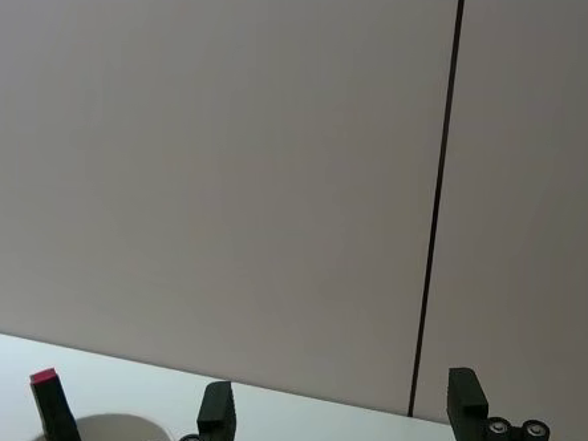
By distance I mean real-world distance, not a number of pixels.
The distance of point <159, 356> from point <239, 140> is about 27.8 cm.
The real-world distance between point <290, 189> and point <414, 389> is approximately 24.8 cm.
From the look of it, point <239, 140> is 50.0 cm from the camera.
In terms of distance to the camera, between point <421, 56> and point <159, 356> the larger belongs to point <159, 356>.
